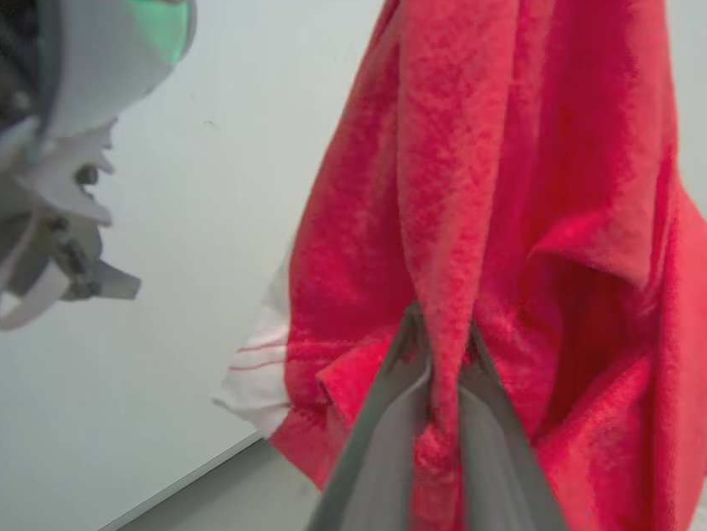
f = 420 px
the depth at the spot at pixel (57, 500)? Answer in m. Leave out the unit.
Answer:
0.520
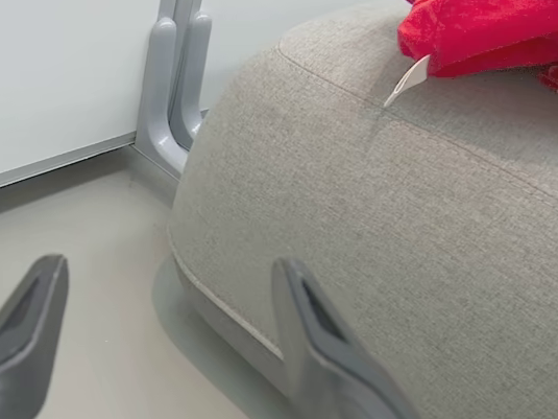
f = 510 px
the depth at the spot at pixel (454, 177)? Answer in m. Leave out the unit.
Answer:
0.347
